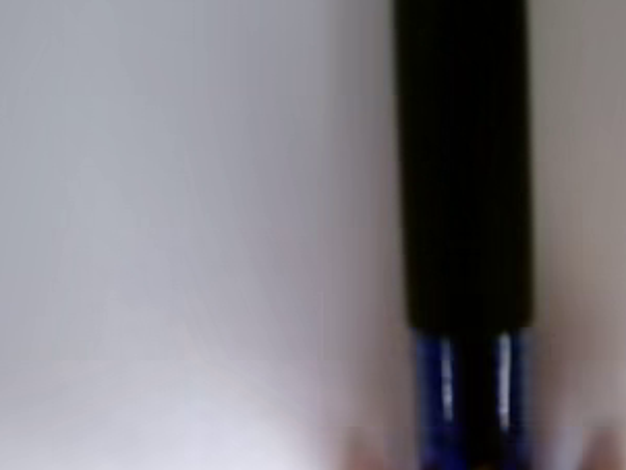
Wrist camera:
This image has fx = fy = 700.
Q1. Guess how far point x=266, y=261 is from the lens. Tell me briefly.
A1. That's 6.8 cm.

Q2. Distance from point x=34, y=276 to point x=382, y=87? Tell me briefly.
A2. Straight line: 3.8 cm.

Q3. What distance separates point x=546, y=189 from the camera? Tell me briefly.
A3. Roughly 6.4 cm.

Q4. Depth to point x=587, y=344, please. Tell me briefly.
A4. 6.6 cm or so.

Q5. Kindly provide the distance between point x=587, y=344 and point x=602, y=46. Tell me briefly.
A5. Approximately 2.8 cm.

